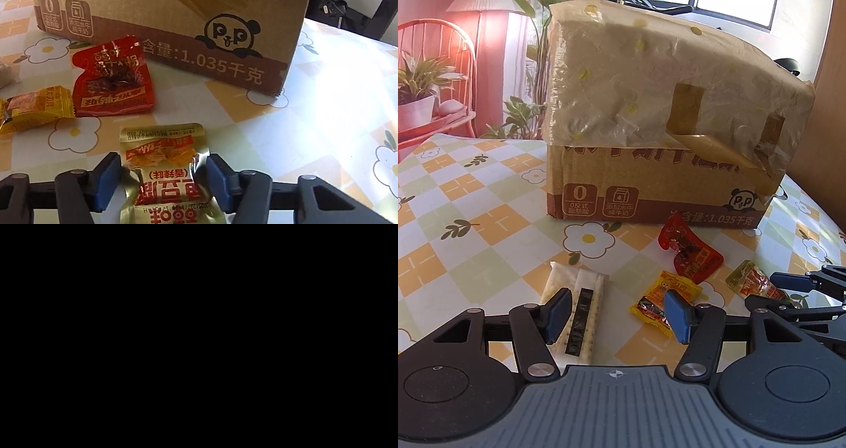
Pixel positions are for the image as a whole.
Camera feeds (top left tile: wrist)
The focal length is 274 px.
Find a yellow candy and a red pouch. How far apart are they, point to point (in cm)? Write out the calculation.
Yellow candy: at (33, 111), depth ~ 18.5 cm
Red pouch: at (115, 85), depth ~ 23.2 cm
Offset across the image ~ 5.7 cm
Depth offset = 23.2 - 18.5 = 4.7 cm
Straight-line distance = sqrt(offset across the image**2 + depth offset**2) = sqrt(5.7**2 + 4.7**2) = 7.4 cm
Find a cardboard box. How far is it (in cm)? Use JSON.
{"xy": [164, 5], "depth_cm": 21.9}
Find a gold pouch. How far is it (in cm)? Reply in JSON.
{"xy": [167, 182], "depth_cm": 12.9}
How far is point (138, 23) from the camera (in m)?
0.24
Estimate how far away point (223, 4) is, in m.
0.20
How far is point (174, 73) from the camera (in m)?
0.25
